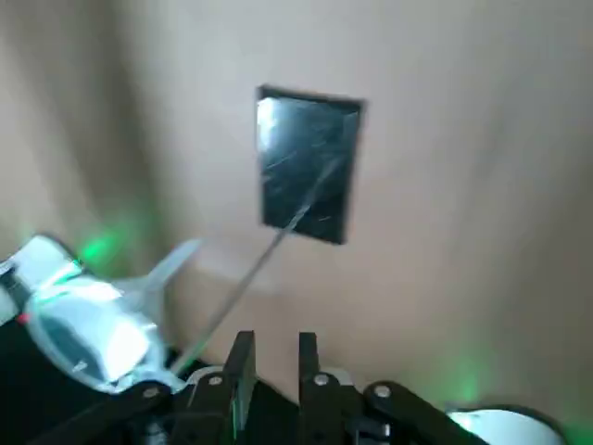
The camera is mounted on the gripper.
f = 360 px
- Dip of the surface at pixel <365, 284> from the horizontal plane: 0 degrees
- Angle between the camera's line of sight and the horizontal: 50 degrees
